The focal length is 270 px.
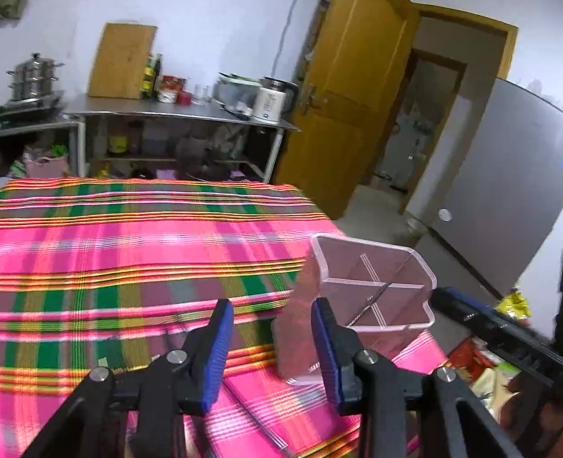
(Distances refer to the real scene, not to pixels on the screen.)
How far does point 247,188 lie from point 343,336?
1.866ft

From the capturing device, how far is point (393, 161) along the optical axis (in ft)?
11.758

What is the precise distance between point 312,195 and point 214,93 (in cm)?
97.8

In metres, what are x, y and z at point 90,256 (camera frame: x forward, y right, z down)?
(0.306, -0.268, 0.037)

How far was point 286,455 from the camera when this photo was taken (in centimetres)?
18.8

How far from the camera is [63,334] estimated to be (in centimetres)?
20.5

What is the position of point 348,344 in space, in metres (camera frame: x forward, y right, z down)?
(0.084, 0.023, 0.039)

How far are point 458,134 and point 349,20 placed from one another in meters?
1.803

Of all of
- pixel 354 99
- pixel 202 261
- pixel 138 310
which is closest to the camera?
pixel 138 310

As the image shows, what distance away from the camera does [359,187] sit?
10.623 feet

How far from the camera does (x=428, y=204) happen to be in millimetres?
2678

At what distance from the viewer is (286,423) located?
0.714 ft

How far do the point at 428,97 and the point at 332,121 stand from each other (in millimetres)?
2360

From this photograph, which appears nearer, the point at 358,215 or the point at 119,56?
the point at 119,56

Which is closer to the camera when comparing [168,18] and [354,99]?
[168,18]

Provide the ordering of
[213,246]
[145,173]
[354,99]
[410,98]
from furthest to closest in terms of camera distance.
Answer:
1. [410,98]
2. [354,99]
3. [145,173]
4. [213,246]

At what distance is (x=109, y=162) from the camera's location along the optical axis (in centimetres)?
126.2

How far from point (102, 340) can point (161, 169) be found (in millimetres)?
1371

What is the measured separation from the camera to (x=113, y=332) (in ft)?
0.779

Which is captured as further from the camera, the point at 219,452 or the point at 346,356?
the point at 219,452

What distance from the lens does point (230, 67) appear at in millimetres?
1414

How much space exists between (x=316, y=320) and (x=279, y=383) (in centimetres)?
20.5

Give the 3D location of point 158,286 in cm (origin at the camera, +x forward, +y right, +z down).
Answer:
(31.1, -15.7, 7.3)
